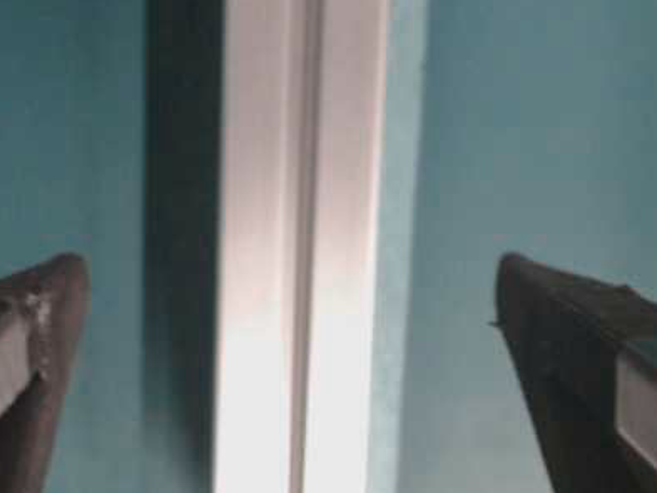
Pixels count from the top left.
**Question:** Give the 3D distance separating the spot at (465, 433) and the rail at (300, 249).
1) 8 centimeters 2) 1 centimeter 3) 4 centimeters 4) 2 centimeters
**Answer:** 1)

**Question:** Please report the distance between the lens and the spot at (20, 259).
1) 164 centimeters 2) 26 centimeters 3) 89 centimeters 4) 48 centimeters
**Answer:** 2)

**Question:** What distance is there between the spot at (500, 398) and the spot at (341, 9)?
1) 20 centimeters 2) 11 centimeters 3) 6 centimeters 4) 4 centimeters
**Answer:** 2)

